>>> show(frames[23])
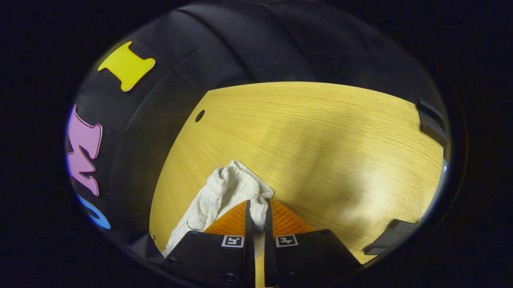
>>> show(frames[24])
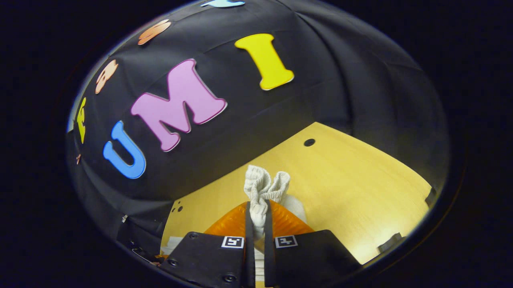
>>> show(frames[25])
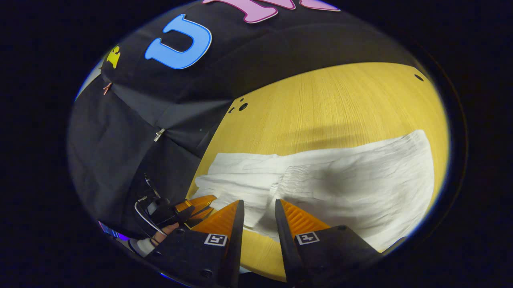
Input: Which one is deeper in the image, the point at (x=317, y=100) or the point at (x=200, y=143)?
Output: The point at (x=200, y=143)
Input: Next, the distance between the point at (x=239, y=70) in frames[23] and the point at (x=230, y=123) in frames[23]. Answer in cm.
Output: Roughly 39.7 cm
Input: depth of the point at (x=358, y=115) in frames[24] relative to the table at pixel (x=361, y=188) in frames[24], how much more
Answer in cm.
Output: Roughly 26.8 cm
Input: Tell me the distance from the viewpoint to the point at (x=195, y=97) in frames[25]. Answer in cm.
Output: Roughly 56.9 cm
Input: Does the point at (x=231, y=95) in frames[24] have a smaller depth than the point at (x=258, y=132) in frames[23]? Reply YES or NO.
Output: NO
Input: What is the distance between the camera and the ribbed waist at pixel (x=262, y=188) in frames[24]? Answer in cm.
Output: Roughly 15.5 cm
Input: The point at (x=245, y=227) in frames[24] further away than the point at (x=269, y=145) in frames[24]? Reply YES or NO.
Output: NO
